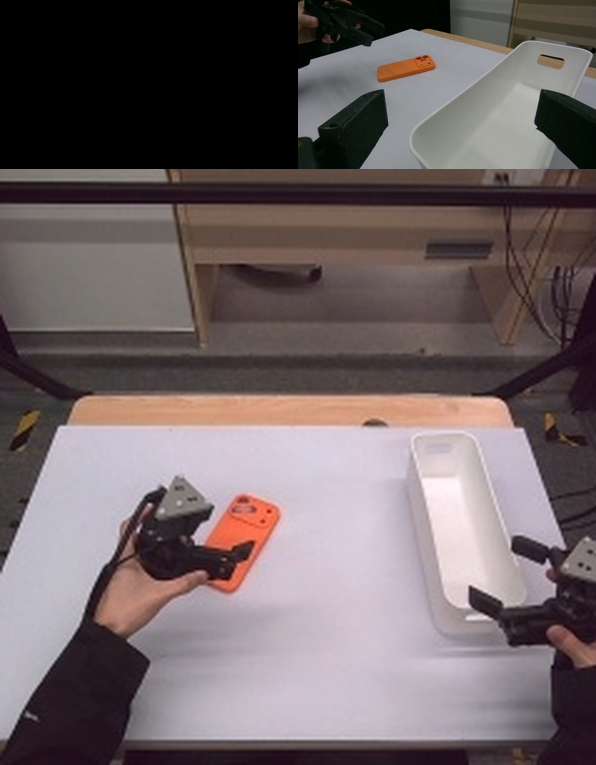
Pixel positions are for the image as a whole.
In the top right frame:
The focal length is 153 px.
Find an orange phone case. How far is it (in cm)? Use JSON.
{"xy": [404, 68], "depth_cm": 40.0}
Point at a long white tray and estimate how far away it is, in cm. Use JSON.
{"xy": [473, 87], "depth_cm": 18.6}
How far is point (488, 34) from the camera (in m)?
1.565
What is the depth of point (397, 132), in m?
0.250
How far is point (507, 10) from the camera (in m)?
1.329
